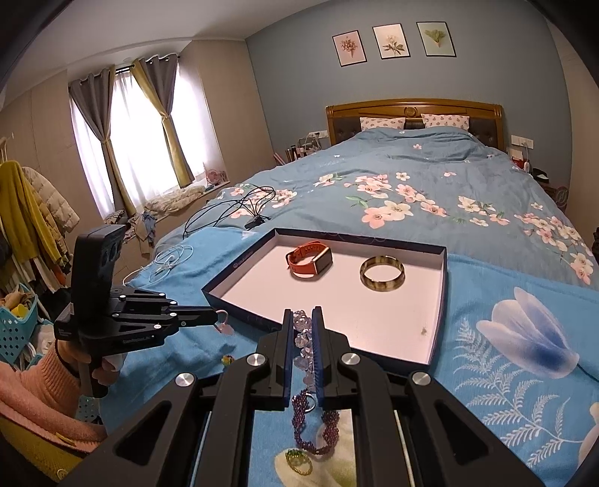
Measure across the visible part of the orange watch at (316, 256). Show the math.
Physical span ≈ 6.5 cm
Endpoints: (289, 268), (331, 251)
Span in the image = sqrt((331 - 289)^2 + (268 - 251)^2) = 45 px
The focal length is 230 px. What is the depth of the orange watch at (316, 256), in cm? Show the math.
Distance from the camera = focal length * physical span / span in the image = 230 * 6.5 / 45 = 33.2 cm
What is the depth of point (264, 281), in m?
0.347
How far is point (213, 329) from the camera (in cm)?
28.0
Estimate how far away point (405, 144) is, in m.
1.423
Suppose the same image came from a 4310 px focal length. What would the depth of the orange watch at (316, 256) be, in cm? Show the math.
Distance from the camera = focal length * physical span / span in the image = 4310 * 6.5 / 45 = 622.6 cm
